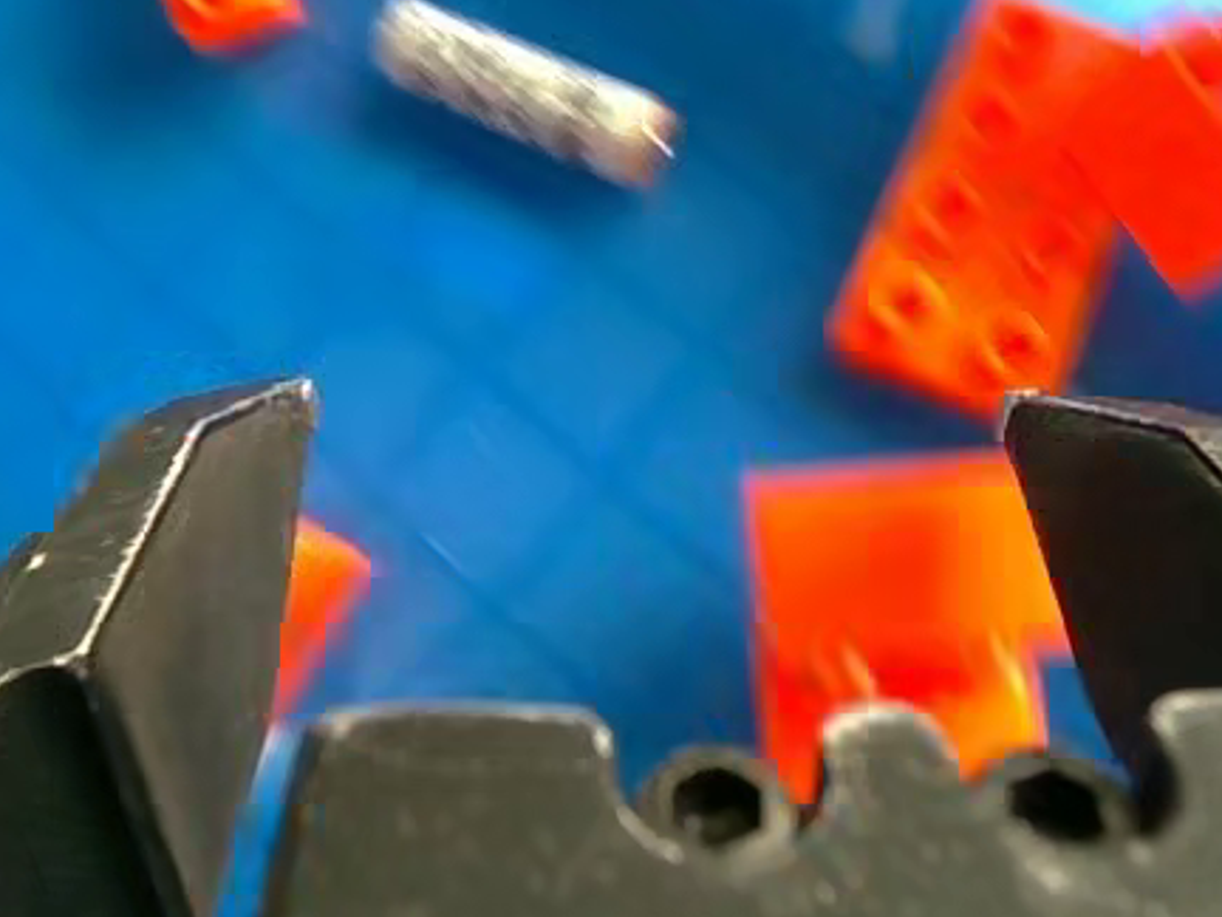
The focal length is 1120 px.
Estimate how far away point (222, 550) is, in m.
0.079
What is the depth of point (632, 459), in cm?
16.5
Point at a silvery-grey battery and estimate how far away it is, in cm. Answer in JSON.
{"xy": [493, 77], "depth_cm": 16.7}
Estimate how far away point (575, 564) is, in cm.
16.2
